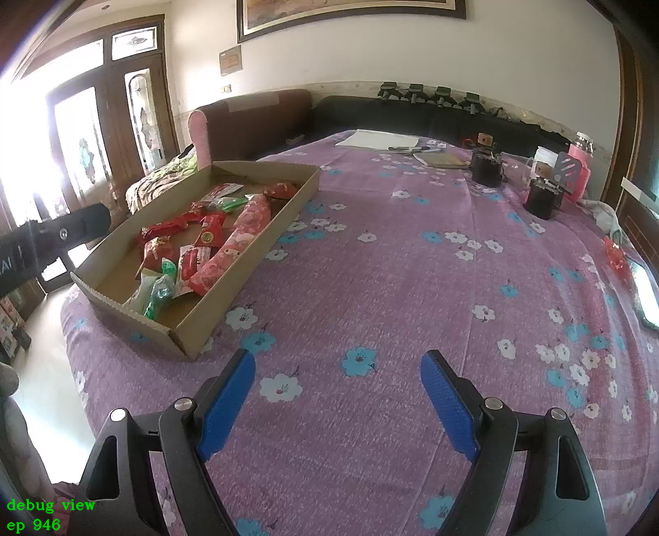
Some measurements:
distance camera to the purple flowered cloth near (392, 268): 0.23 m
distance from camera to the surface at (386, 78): 1.30 m
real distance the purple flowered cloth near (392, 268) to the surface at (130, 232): 0.32 m
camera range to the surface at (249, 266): 0.21 m
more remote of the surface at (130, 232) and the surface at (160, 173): the surface at (160, 173)
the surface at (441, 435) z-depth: 0.12 m
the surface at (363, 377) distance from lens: 0.15 m
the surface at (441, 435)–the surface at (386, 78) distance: 1.93 m
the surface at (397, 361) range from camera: 0.16 m
